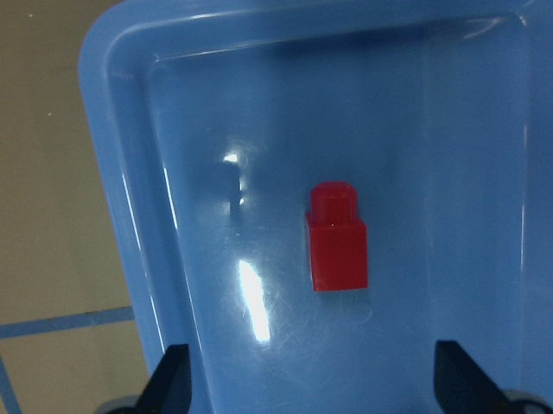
So is the spot at column 499, row 392 further from the camera than 6 cm, would you say? Answer yes or no.
yes
Could you check if the spot at column 344, row 179 is closer to the camera than 59 cm? Answer yes or no.
yes
What's the 3D distance the spot at column 137, row 377 to the spot at column 345, row 246 in cm?
I get 17.0 cm.
What is the distance between the camera and the spot at column 210, row 49 in cm?
I'd estimate 21.9 cm.
Report the depth value at the spot at column 489, row 21. (in cm)
21.9 cm or so.
how far away is the spot at column 95, row 324 from the camera in this shot
(in cm)
Close to 26.0 cm.
Am I right that the spot at column 345, row 246 is closer to the camera than the spot at column 137, row 377, or not? Answer yes or no.
yes
